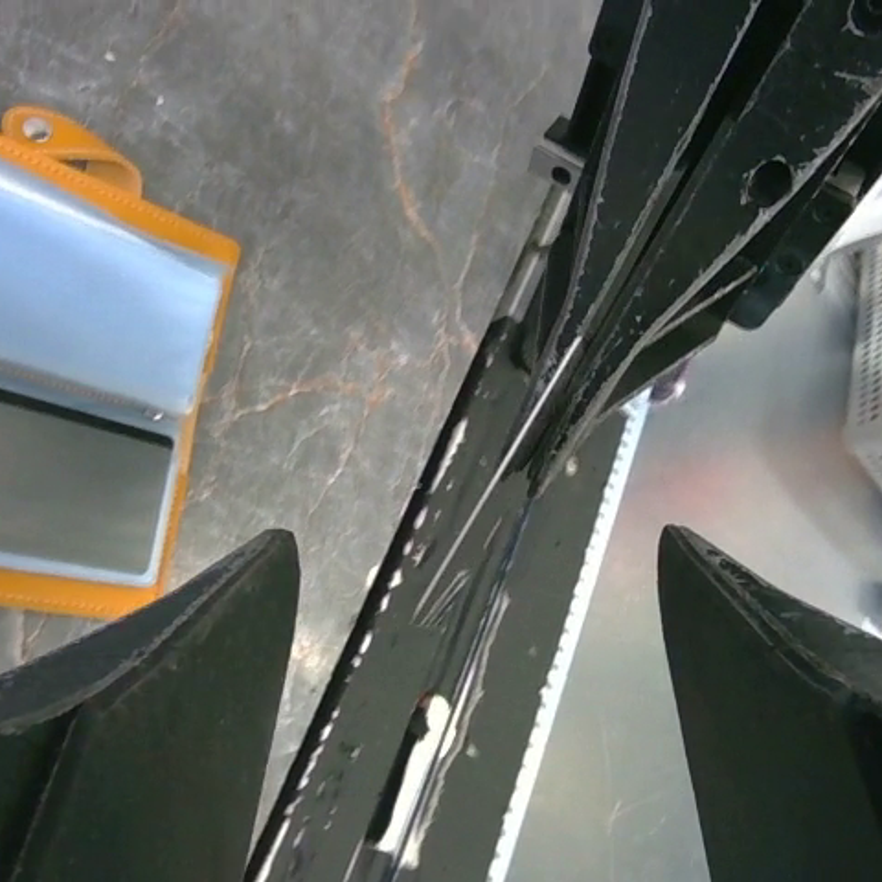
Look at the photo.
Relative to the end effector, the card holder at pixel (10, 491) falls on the left.
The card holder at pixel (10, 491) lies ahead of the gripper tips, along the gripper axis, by 3.0 inches.
